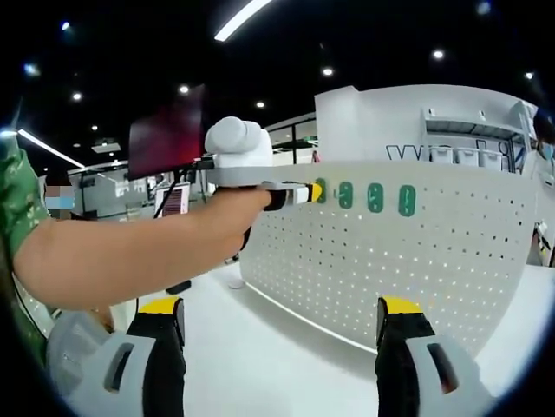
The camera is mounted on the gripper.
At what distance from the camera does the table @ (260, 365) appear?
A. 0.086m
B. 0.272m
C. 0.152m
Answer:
B
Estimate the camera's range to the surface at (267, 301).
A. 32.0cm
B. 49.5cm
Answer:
B
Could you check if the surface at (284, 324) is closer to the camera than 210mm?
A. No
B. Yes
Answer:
A
